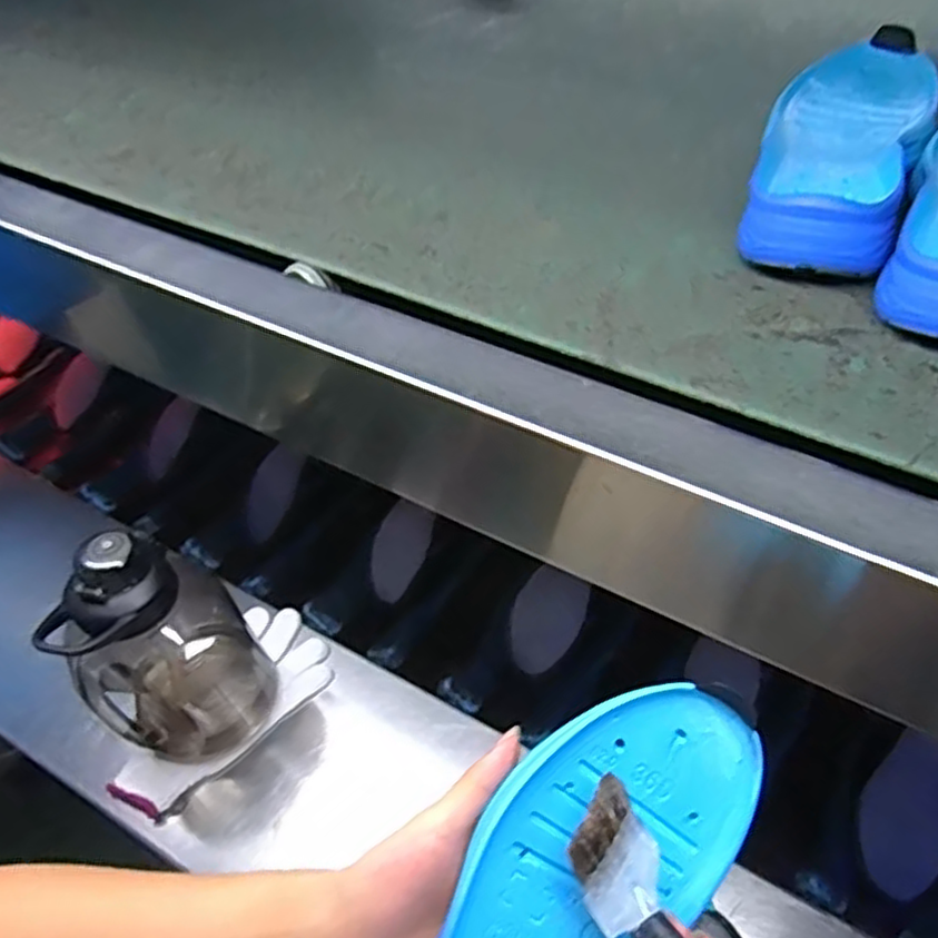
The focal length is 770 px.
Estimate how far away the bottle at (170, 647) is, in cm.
64.6
